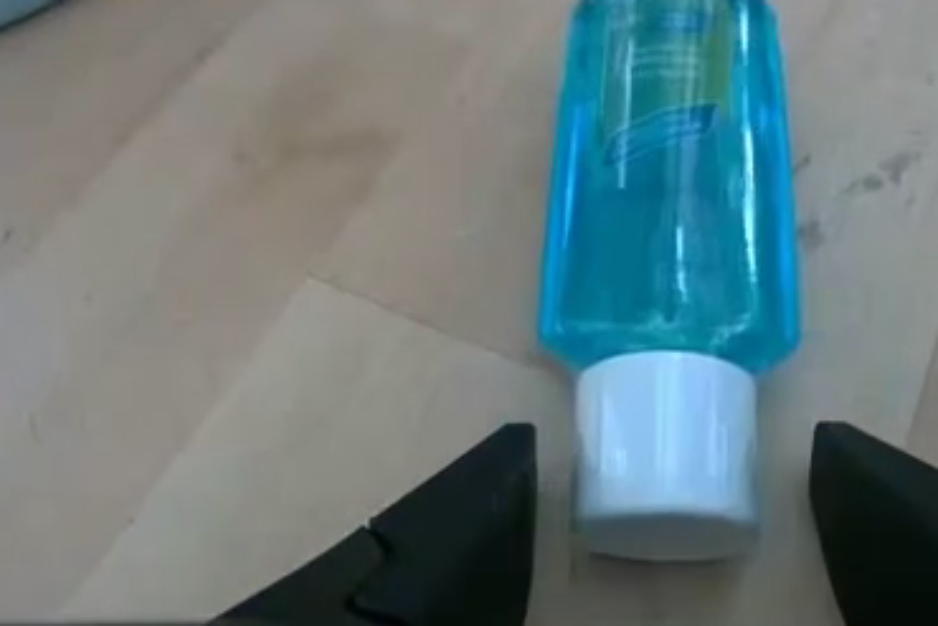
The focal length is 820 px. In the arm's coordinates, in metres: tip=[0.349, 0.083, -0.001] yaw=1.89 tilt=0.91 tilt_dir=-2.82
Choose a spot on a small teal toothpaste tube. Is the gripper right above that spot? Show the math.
Small teal toothpaste tube: pixel (662, 173)
Going straight down, the gripper lands at: (670, 450)
Error right in the picture ≈ -0.001 m
Error up in the picture ≈ 0.030 m
Picture right, in the arm's axes = (cos(yaw), sin(yaw)) = (cos(1.89), sin(1.89)) = (-0.314, 0.949)
Picture up, in the arm's axes = (-sin(yaw), cos(yaw)) = (-0.949, -0.314)
Move = error right * picture right + error up * picture up = -0.001 * (-0.314, 0.949) + 0.030 * (-0.949, -0.314) = (-0.028, -0.010) m
New position = tip + move = (0.349, 0.083) + (-0.028, -0.010) = (0.321, 0.073) m
Distance to move = sqrt((-0.028)^2 + (-0.010)^2) = 0.030 m
Lined up (within 0.02 m)? 0.030 >= 0.02, so no
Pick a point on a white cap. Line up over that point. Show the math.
White cap: pixel (662, 447)
Going straight down, the gripper lands at: (670, 450)
Error right in the picture ≈ -0.002 m
Error up in the picture ≈ -0.006 m
Picture right, in the arm's axes = (cos(yaw), sin(yaw)) = (cos(1.89), sin(1.89)) = (-0.314, 0.949)
Picture up, in the arm's axes = (-sin(yaw), cos(yaw)) = (-0.949, -0.314)
Move = error right * picture right + error up * picture up = -0.002 * (-0.314, 0.949) + (-0.006) * (-0.949, -0.314) = (0.006, 0.000) m
New position = tip + move = (0.349, 0.083) + (0.006, 0.000) = (0.355, 0.083) m
Distance to move = sqrt(0.006^2 + 0.000^2) = 0.006 m
Already lined up (within 0.02 m)? 0.006 < 0.02, so yes
